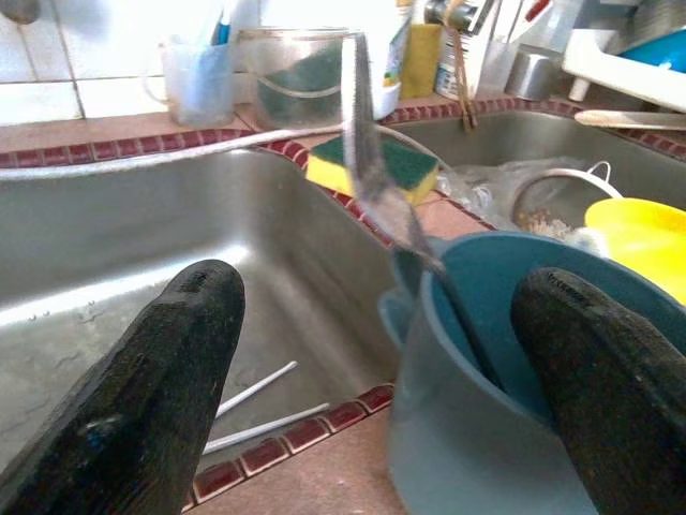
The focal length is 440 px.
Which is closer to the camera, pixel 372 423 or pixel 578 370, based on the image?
pixel 578 370

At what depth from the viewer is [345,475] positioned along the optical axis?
0.572 feet

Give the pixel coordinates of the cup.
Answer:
(482, 420)

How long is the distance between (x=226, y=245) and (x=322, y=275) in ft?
0.440

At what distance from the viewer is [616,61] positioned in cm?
61.8

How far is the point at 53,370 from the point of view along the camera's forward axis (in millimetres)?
383

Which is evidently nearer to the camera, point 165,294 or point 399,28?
point 165,294

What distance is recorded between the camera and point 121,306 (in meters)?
0.440

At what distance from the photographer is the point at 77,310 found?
1.395 feet

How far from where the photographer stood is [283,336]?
439mm

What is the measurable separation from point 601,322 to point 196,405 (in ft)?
0.234

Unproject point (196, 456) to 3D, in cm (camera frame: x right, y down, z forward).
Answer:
(-2.6, 3.6, 7.6)

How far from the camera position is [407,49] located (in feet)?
1.873

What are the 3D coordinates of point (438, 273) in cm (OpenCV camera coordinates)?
(2.8, 0.6, 12.7)

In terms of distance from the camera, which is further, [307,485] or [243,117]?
[243,117]

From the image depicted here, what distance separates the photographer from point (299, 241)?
17.42 inches

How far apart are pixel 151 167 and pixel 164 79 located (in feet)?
0.305

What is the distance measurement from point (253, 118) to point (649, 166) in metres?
0.542
